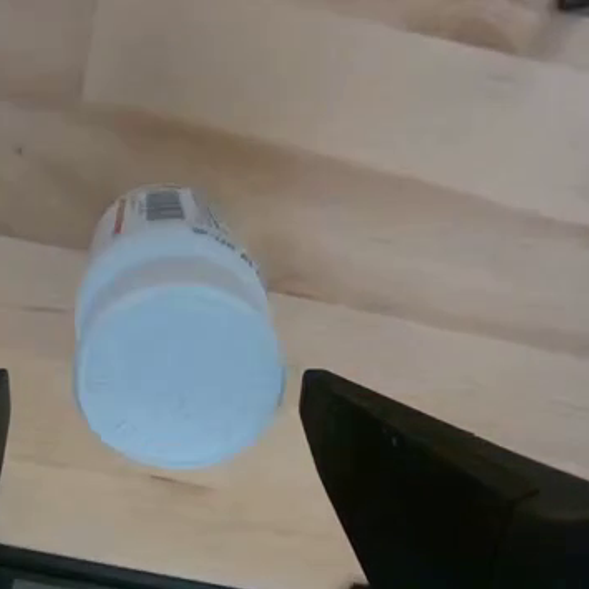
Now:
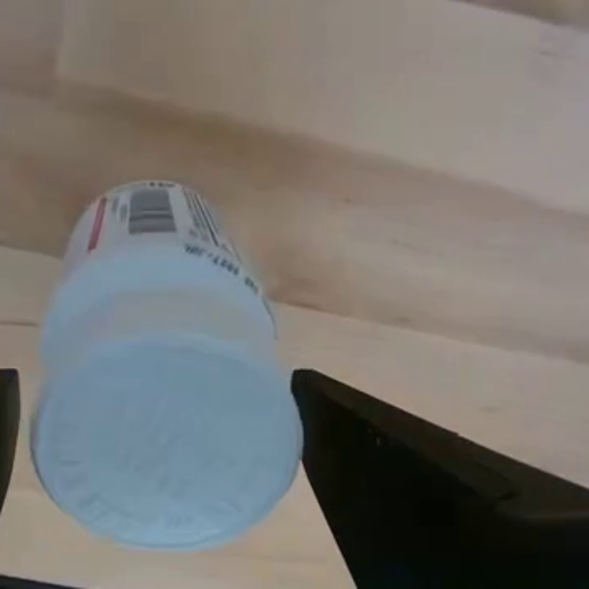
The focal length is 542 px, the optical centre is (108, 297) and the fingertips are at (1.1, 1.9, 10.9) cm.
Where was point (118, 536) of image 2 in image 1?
[138, 457]
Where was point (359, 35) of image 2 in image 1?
[342, 62]
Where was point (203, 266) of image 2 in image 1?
[207, 245]
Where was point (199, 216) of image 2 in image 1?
[204, 209]
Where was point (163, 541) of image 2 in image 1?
[171, 458]
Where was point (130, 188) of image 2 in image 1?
[144, 189]
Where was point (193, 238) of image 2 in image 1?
[199, 223]
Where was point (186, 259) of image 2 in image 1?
[194, 240]
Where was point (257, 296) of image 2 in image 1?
[252, 269]
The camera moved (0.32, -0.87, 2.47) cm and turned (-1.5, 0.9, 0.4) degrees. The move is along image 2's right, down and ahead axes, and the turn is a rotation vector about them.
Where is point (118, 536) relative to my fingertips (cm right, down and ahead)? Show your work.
Same point in image 1: (138, 457)
Lens distortion: small
Corrected for the turn = (138, 457) rotated by (1.5, -0.9, -0.4) degrees = (130, 441)
Shift in y = 441 - 536 = -95 px
Pixels from centre = 441 - 297 = 144 px
Depth = (focal length * move down - pixels from centre * move ahead) / shift = (542 * (-0.87) - 144 * 2.47) / (-95) = (-471.54 - 355.68) / (-95) = -827.22 / (-95) = 8.7 cm
Right of the camera = (x - centre x) * depth / focal length = (118 - 108) * 8.7 / 542 = 0.2 cm
Down from the camera = (y - centre y) * depth / focal length = (536 - 297) * 8.7 / 542 = 3.8 cm
Offset = (right, down, depth) - fingertips = (0.2, 3.8, 8.7) - (1.1, 1.9, 10.9) = (-0.9, 1.9, -2.2) cm
Between the fingers? maybe
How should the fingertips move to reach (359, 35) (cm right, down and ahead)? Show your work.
Same point in image 1: (342, 62)
Lens distortion: small
Corrected for the turn = (342, 62) rotated by (1.5, -0.9, -0.4) degrees = (333, 45)
Shift in x = 333 - 359 = -26 px
Pixels from centre = 333 - 108 = 225 px
Depth = (focal length * move right - pixels from centre * move ahead) / shift = (542 * 0.32 - 225 * 2.47) / (-26) = (173.44 - 555.75) / (-26) = -382.31 / (-26) = 14.7 cm
Right of the camera = (x - centre x) * depth / focal length = (359 - 108) * 14.7 / 542 = 6.8 cm
Down from the camera = (y - centre y) * depth / focal length = (35 - 297) * 14.7 / 542 = -7.1 cm
Offset = (right, down, depth) - fingertips = (6.8, -7.1, 14.7) - (1.1, 1.9, 10.9) = (5.7, -9.0, 3.8) cm
Between the fingers? no
